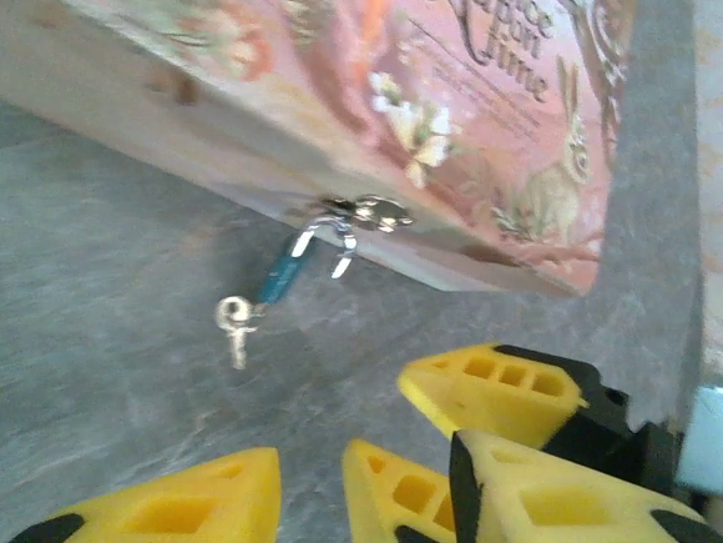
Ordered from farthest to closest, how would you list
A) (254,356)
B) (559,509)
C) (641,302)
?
1. (641,302)
2. (254,356)
3. (559,509)

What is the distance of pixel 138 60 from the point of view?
0.364 ft

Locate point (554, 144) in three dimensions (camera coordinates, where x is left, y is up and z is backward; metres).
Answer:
(-0.081, 0.054, -0.207)

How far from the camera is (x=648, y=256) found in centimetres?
45.8

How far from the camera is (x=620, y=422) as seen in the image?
0.157 meters

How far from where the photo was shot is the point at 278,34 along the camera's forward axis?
0.128m

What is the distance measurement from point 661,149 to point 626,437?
0.424 m

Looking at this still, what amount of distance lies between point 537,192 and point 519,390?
8.0cm

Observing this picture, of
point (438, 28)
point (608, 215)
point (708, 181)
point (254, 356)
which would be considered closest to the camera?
point (438, 28)

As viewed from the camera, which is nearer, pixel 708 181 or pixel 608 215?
pixel 608 215

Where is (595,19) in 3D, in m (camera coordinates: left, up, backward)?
(-0.110, 0.118, -0.230)

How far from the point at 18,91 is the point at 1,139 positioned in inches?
0.81

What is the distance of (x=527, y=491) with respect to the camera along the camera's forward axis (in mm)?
66

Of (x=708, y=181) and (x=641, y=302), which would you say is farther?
(x=708, y=181)

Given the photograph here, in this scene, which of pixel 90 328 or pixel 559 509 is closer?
pixel 559 509

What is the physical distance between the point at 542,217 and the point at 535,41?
7.2 centimetres

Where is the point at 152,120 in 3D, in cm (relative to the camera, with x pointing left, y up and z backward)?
(6.1, 4.4, -14.3)

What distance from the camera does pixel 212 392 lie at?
20.1 cm

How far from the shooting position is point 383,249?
0.222 m

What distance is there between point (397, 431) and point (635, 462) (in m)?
0.134

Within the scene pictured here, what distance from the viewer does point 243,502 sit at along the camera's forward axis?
0.226ft

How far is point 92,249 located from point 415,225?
11.7cm

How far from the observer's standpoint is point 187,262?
19.6cm
